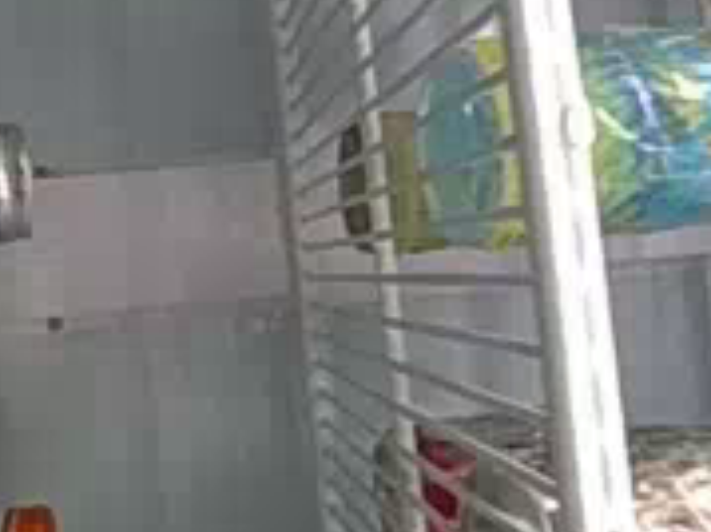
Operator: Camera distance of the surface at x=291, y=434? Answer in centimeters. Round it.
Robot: Roughly 53 cm from the viewpoint.
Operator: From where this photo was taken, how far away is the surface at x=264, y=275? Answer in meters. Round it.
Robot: 0.52 m.
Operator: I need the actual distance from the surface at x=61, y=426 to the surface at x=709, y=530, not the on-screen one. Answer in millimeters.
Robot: My estimate is 365 mm.
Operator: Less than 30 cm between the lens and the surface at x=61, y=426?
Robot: no
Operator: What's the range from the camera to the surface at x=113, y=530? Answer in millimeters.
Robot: 507 mm, roughly.
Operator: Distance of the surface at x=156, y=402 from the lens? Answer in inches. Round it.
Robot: Around 20 in.
